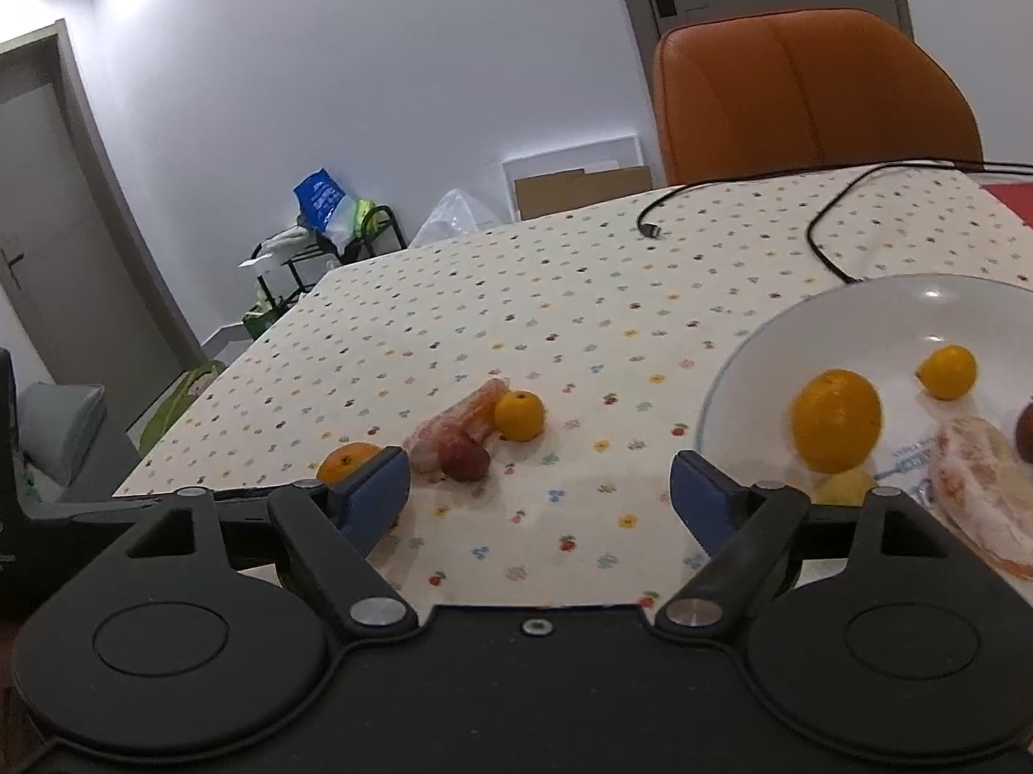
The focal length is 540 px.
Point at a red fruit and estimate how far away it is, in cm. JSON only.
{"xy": [464, 458], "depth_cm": 24.1}
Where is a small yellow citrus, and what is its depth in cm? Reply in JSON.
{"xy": [837, 413], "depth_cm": 17.2}
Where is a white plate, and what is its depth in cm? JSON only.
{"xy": [876, 328], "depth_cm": 21.4}
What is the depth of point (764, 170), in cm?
55.7
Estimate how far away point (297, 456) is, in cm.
30.6
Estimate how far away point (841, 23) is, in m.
0.543
